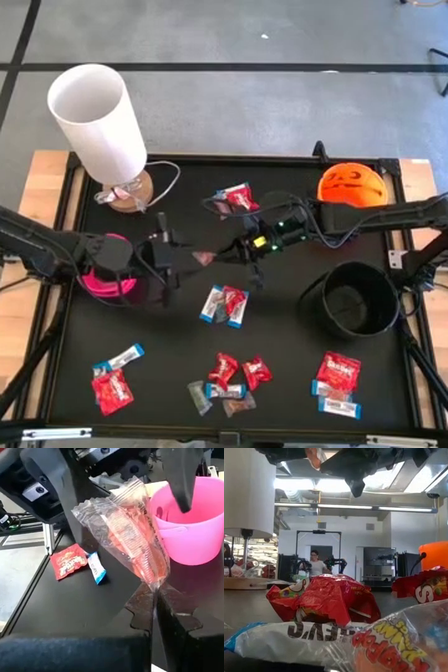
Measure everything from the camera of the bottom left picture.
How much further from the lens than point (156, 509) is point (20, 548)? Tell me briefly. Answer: Estimated 184.4 cm.
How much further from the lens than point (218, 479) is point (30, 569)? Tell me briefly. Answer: Estimated 157.3 cm.
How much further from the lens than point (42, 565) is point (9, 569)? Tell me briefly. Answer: Estimated 148.5 cm.
